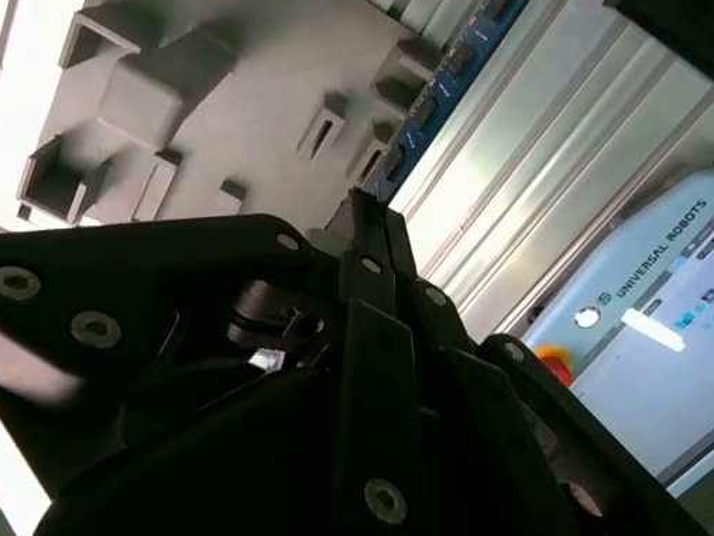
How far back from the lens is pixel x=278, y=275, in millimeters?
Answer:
109 millimeters
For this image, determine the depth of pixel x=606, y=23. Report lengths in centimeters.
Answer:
33.5 centimeters
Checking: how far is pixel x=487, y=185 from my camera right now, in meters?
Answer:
0.386 meters
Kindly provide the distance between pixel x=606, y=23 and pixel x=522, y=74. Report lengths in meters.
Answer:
0.053 meters
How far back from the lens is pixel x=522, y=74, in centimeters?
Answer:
34.9 centimeters
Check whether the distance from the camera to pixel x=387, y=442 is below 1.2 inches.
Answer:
Nope
